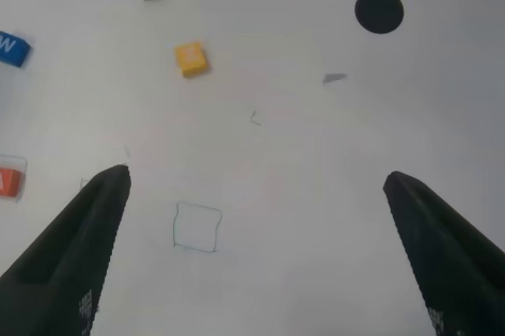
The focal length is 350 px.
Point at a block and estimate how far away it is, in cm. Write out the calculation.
Pixel: (11, 47)
Endpoints: (4, 61), (16, 38)
Size in pixels = sqrt((16 - 4)^2 + (61 - 38)^2) = 26 px
Physical size ≈ 2.9 cm
Distance = focal length * physical size / size in pixels = 350 * 2.9 / 26 = 39.0 cm
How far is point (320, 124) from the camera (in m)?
0.397
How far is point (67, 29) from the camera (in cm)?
40.7
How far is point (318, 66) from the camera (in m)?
0.405
